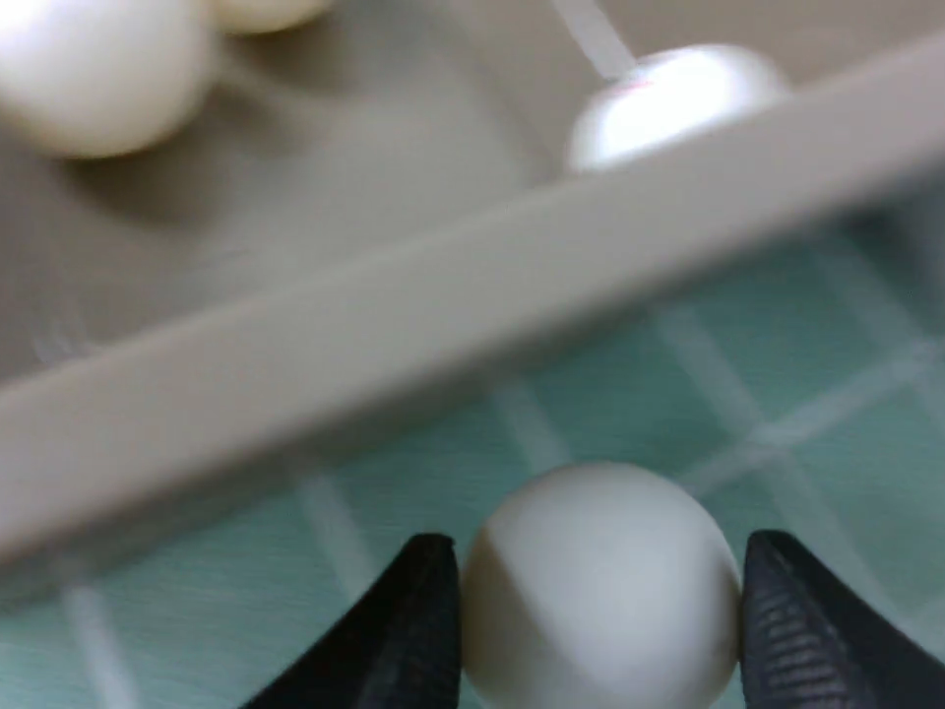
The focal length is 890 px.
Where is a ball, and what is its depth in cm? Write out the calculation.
Location: (600, 569)
Opposite edges: (462, 586), (739, 586)
Size in the image = 739 - 462 = 277 px
Physical size ≈ 3.4 cm
Distance from the camera = focal length · physical size / size in the image = 890 · 3.4 / 277 = 10.9 cm
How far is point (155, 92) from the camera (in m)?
0.16
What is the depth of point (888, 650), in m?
0.09
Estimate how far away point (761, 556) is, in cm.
10.6
